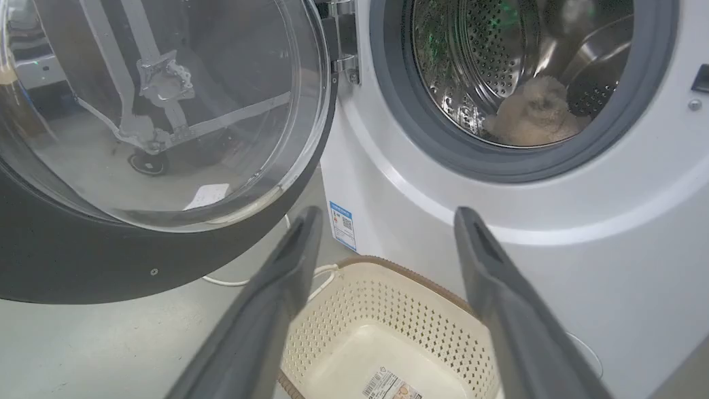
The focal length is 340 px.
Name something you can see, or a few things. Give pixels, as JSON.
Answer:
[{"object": "door", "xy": [81, 268]}]

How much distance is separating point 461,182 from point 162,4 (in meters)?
0.392

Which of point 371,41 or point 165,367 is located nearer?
point 371,41

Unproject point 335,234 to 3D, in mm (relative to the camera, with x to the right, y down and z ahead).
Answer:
(-44, 80, 770)

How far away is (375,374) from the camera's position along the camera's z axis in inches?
21.38

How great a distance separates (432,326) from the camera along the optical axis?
0.531m

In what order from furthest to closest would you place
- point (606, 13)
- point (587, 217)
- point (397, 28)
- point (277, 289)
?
point (606, 13)
point (397, 28)
point (587, 217)
point (277, 289)

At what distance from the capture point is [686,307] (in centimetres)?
29.8

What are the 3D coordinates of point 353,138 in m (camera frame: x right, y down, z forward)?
(-0.001, -0.103, 0.561)

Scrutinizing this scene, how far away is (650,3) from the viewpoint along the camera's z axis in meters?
0.235

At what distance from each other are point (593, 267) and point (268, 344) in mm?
406

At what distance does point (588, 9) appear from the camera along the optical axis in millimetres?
547

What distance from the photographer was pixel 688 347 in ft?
1.024

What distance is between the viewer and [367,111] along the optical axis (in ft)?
1.739

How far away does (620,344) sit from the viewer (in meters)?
0.371

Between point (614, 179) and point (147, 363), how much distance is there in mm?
768

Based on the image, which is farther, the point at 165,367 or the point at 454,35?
the point at 454,35

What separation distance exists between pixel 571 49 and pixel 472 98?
207mm
